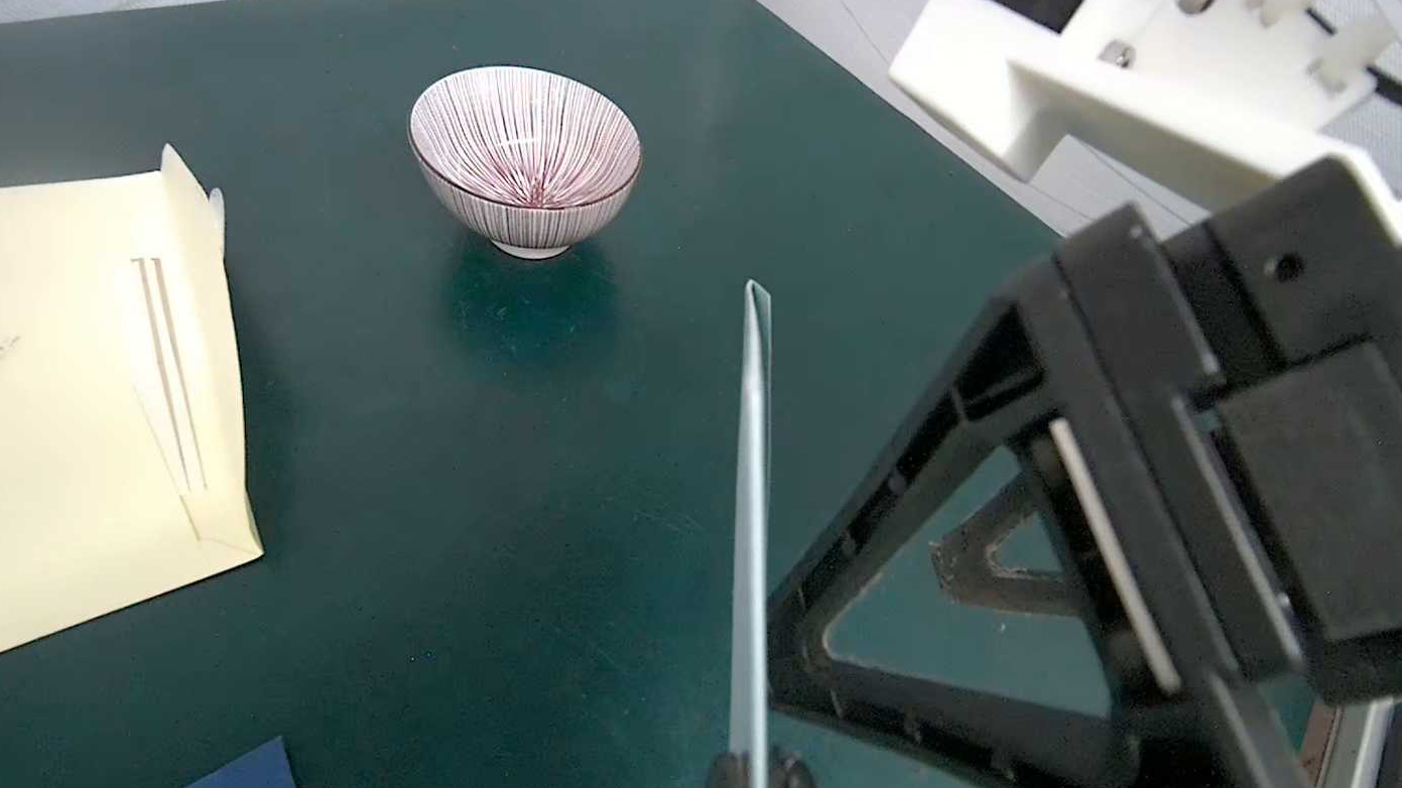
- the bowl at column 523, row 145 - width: 11.2 cm.
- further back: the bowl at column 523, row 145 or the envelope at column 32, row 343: The bowl.
